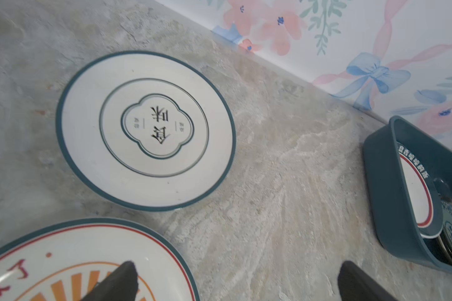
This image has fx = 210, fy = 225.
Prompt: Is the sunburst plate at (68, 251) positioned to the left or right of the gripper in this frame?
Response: Left

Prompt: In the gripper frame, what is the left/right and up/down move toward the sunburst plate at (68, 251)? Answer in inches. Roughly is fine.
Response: 5 in left and 2 in down

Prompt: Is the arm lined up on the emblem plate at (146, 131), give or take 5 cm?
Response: No

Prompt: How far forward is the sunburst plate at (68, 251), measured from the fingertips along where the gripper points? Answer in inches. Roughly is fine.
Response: 2 in

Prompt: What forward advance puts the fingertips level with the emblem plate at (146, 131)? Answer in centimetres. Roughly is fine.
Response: 16 cm

